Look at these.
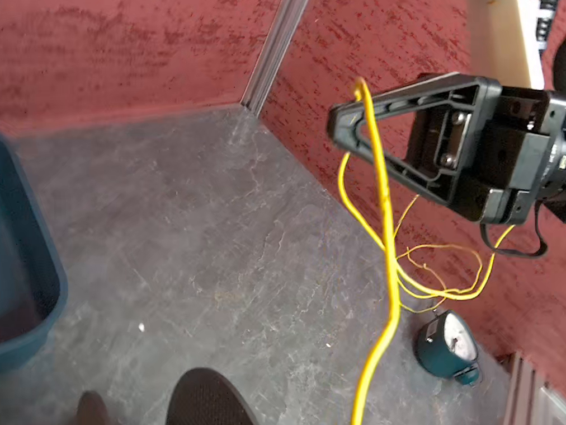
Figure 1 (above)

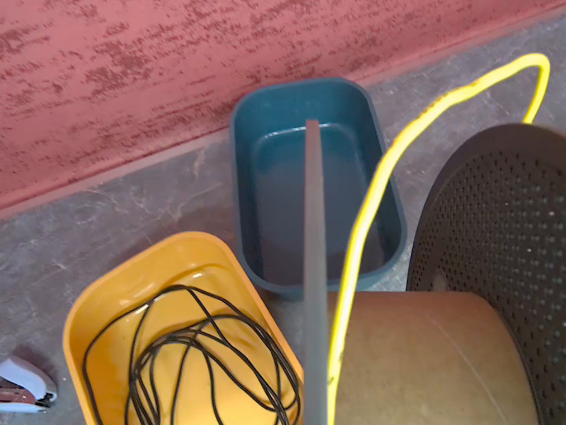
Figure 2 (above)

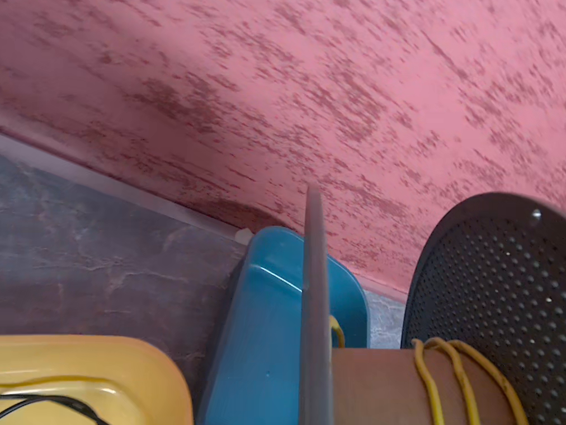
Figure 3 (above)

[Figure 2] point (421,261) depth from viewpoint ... 18.3 centimetres.
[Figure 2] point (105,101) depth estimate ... 46.7 centimetres.
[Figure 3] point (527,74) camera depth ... 31.7 centimetres.
